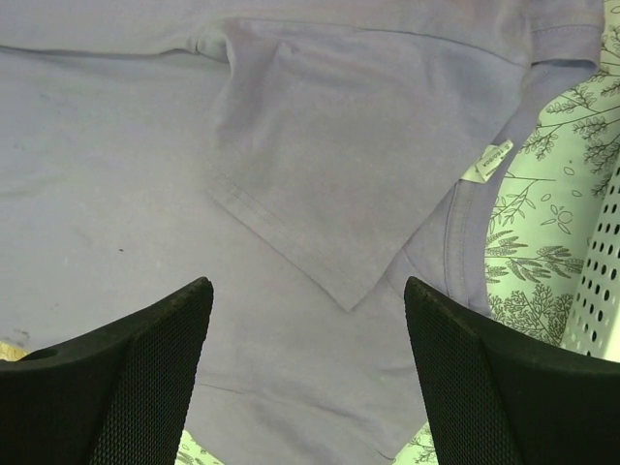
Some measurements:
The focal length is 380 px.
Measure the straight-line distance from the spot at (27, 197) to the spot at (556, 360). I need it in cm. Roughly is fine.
They're about 37 cm apart.

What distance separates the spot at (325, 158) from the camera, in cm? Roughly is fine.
Depth: 26 cm.

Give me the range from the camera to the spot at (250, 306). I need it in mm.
Around 289 mm.

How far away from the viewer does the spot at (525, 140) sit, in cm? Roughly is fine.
Looks like 24 cm.

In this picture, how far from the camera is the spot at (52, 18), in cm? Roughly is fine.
28 cm, roughly.

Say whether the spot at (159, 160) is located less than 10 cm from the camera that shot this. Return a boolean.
False

